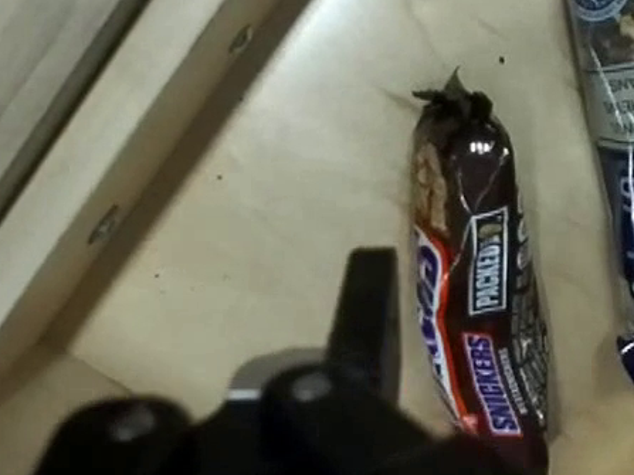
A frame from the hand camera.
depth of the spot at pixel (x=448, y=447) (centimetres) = 10.0
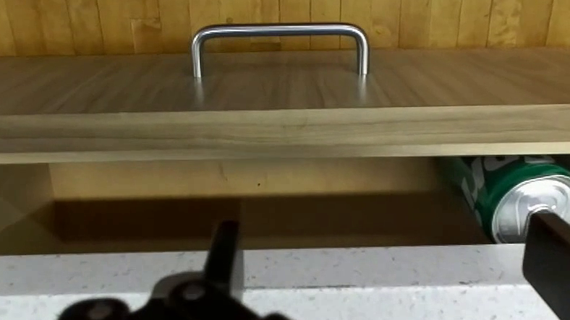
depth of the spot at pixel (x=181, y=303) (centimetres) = 11.1
